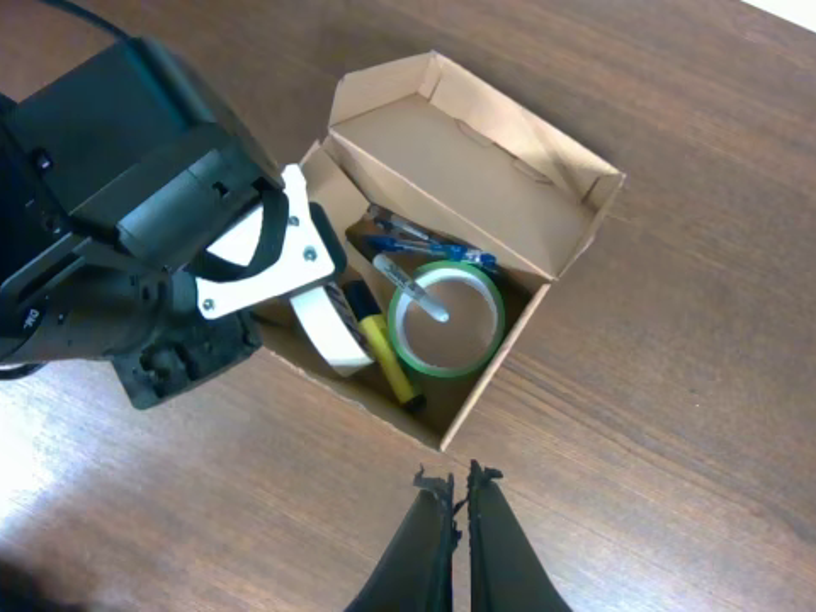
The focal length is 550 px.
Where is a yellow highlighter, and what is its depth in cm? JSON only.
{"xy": [359, 296], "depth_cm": 45.8}
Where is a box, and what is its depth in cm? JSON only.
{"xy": [436, 150], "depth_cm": 43.2}
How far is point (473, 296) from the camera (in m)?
0.470
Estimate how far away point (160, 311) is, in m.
0.245
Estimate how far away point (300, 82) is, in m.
0.501
